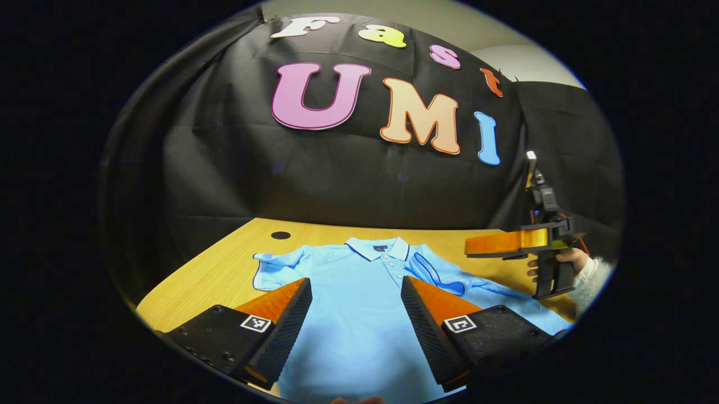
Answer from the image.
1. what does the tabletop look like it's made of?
it looks like light-colored wood.
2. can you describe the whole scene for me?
it's a fisheye view of a wooden table with a light blue collared shirt spread out on it, and a gripper's black and orange jaws in the foreground. on the right, a hand is holding another gripper device. behind the table hangs a black cloth with big colorful letters spelling "fast umi".
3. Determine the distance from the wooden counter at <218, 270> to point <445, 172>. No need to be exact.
71 cm
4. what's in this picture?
a light blue polo shirt is laid out on a wooden table between two gripper jaws, with colorful letters on a black backdrop behind it.
